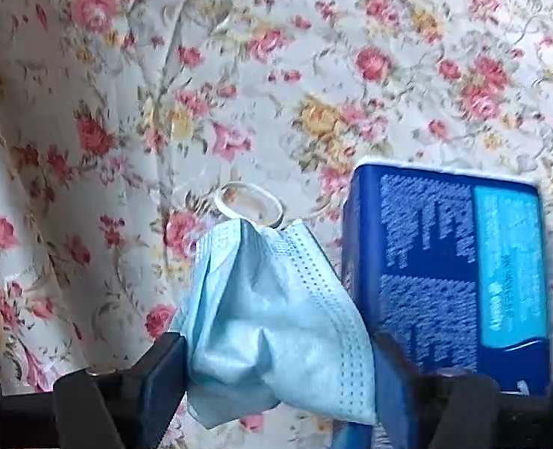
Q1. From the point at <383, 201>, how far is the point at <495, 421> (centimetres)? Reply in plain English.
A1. The actual distance between the point at <383, 201> and the point at <495, 421> is close to 16 centimetres.

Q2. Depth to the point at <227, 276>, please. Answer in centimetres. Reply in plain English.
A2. Seen from the camera, the point at <227, 276> lies at a depth of 14 centimetres.

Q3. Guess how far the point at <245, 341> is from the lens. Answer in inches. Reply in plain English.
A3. The point at <245, 341> appears at a camera distance of 5 inches.

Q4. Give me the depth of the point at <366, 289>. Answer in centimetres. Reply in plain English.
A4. The range from the camera to the point at <366, 289> is 22 centimetres.

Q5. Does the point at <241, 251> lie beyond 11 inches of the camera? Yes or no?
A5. no

